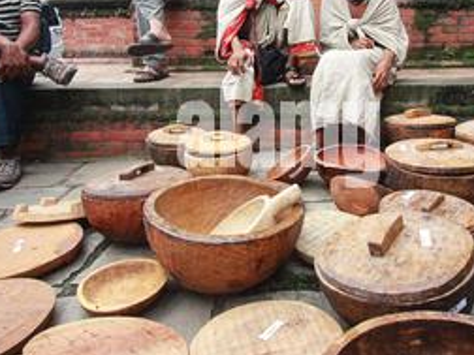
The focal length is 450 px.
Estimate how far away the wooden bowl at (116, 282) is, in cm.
164.7
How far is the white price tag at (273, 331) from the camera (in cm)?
134.2
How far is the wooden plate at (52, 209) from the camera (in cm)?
207.2
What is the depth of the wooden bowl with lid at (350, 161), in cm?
237.3
